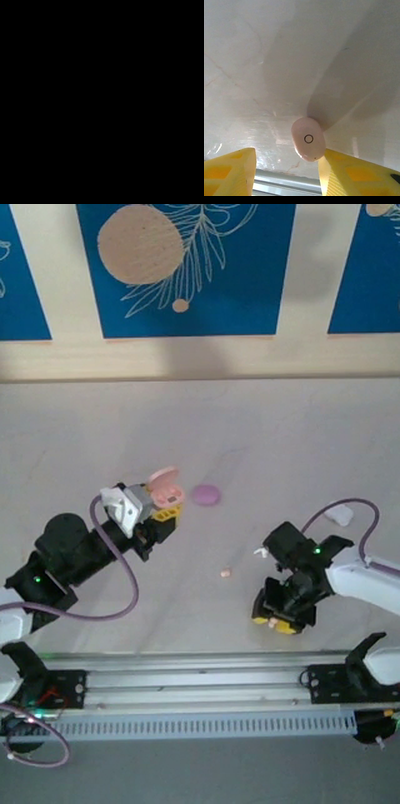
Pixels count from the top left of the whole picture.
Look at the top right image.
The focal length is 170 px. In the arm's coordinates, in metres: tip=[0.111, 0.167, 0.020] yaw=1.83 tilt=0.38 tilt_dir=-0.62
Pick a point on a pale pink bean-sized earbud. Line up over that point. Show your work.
Pale pink bean-sized earbud: at (307, 140)
Going straight down, the gripper lands at: (292, 139)
Offset right in the image ≈ 0.010 m
Offset up in the image ≈ 0.019 m
Image right, in the arm's axes = (cos(yaw), sin(yaw)) = (cos(1.83), sin(1.83)) = (-0.256, 0.967)
Image up, in the arm's axes = (-sin(yaw), cos(yaw)) = (-0.967, -0.256)
Move = offset right · image right + offset up · image up = 0.010 · (-0.256, 0.967) + 0.019 · (-0.967, -0.256) = (-0.021, 0.005) m
Goal = tip + move = (0.111, 0.167) + (-0.021, 0.005) = (0.090, 0.172) m
Length of the move = √((-0.021)² + 0.005²) = 0.022 m
Lined up to begin with (within 0.02 m)? 0.022 ≥ 0.02, so no
